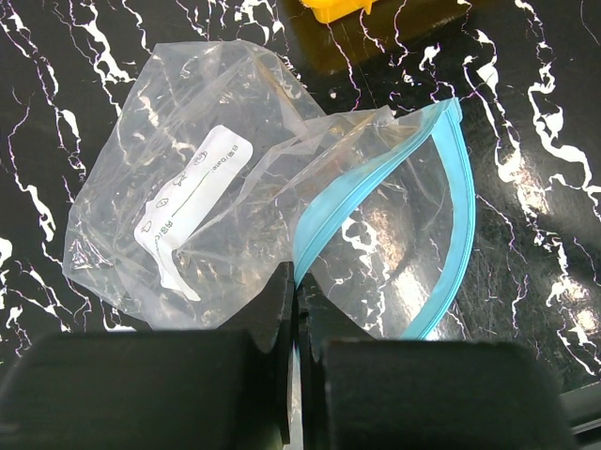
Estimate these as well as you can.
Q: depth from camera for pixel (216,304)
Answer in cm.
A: About 26.3 centimeters.
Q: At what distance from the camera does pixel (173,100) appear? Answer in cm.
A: About 27.9 centimeters.
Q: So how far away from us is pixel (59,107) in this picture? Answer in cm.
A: About 31.5 centimeters.
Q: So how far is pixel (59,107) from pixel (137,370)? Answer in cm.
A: About 36.3 centimeters.
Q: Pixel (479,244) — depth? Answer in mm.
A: About 286 millimeters.
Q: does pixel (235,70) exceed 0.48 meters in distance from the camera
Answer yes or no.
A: No.
